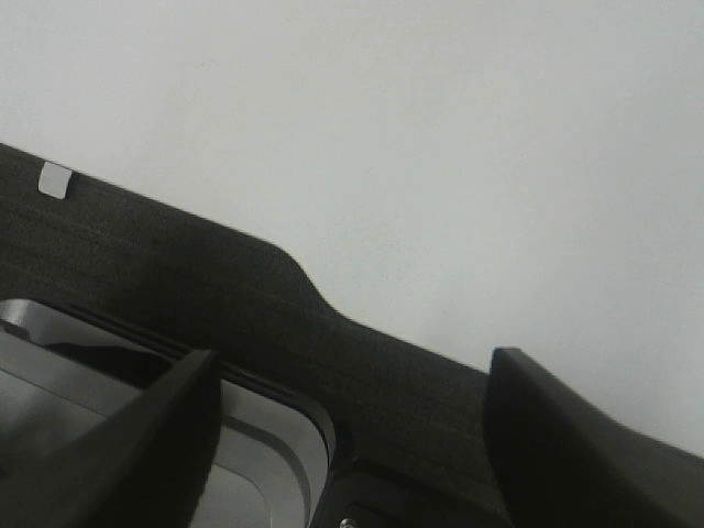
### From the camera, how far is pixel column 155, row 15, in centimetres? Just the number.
34.1

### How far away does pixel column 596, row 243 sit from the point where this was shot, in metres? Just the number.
0.305

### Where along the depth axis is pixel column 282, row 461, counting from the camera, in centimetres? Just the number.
50.5

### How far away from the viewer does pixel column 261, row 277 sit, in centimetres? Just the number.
115.0

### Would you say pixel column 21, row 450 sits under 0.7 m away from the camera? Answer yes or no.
yes

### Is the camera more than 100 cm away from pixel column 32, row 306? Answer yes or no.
no

